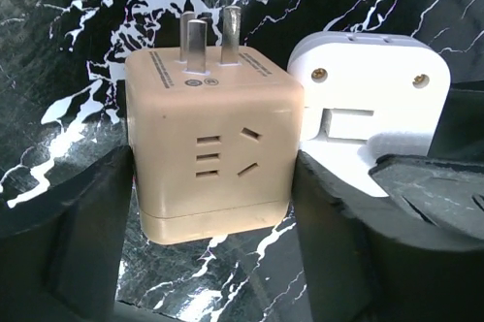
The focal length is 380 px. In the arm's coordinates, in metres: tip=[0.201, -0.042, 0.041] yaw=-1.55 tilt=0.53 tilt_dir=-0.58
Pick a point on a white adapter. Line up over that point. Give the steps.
White adapter: at (375, 88)
Going straight down, the gripper lands at: (213, 161)
Error right in the image ≈ 0.059 m
Error up in the image ≈ 0.030 m
Image right, in the arm's axes = (cos(yaw), sin(yaw)) = (cos(-1.55), sin(-1.55)) = (0.021, -1.000)
Image up, in the arm's axes = (-sin(yaw), cos(yaw)) = (1.000, 0.021)
Move = error right × image right + error up × image up = 0.059 × (0.021, -1.000) + 0.030 × (1.000, 0.021) = (0.031, -0.058) m
Goal = tip + move = (0.201, -0.042) + (0.031, -0.058) = (0.232, -0.100) m
Length of the move = √(0.031² + (-0.058)²) = 0.066 m
Lined up before the move (within 0.02 m)? 0.066 ≥ 0.02, so no
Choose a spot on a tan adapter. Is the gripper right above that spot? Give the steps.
Tan adapter: at (215, 112)
Going straight down, the gripper lands at: (213, 161)
Error right in the image ≈ -0.006 m
Error up in the image ≈ 0.031 m
Image right, in the arm's axes = (cos(yaw), sin(yaw)) = (cos(-1.55), sin(-1.55)) = (0.021, -1.000)
Image up, in the arm's axes = (-sin(yaw), cos(yaw)) = (1.000, 0.021)
Move = error right × image right + error up × image up = -0.006 × (0.021, -1.000) + 0.031 × (1.000, 0.021) = (0.031, 0.007) m
Goal = tip + move = (0.201, -0.042) + (0.031, 0.007) = (0.232, -0.035) m
Length of the move = √(0.031² + 0.007²) = 0.032 m
Lined up (within 0.02 m)? 0.032 ≥ 0.02, so no
